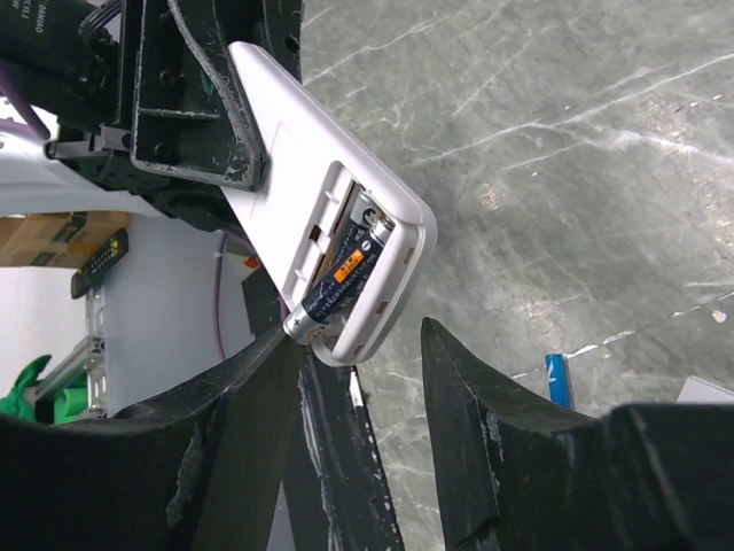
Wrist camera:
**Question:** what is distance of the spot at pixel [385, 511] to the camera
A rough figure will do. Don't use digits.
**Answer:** thirty-five centimetres

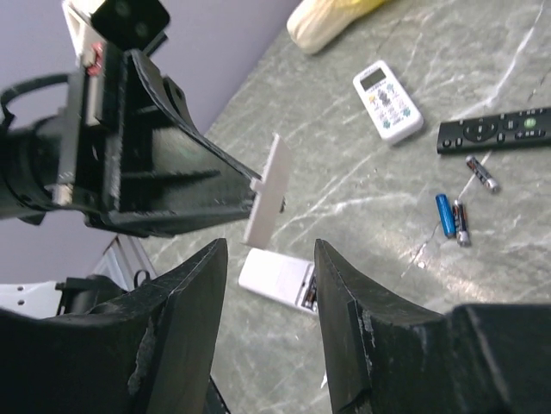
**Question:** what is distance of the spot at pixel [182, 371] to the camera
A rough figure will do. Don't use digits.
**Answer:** eight centimetres

